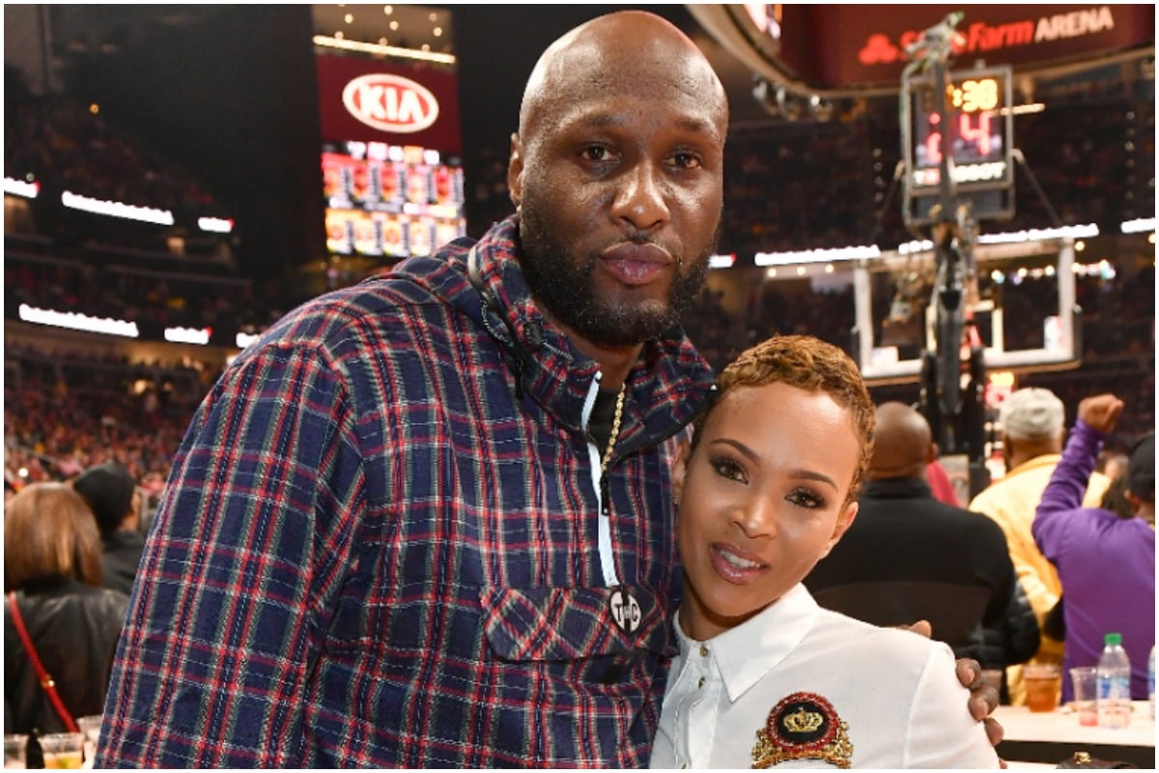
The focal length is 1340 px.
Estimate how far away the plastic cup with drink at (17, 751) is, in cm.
360.4
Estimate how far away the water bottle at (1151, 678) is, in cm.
411.7
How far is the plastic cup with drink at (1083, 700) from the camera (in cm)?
376.8
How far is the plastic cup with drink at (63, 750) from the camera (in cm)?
338.9
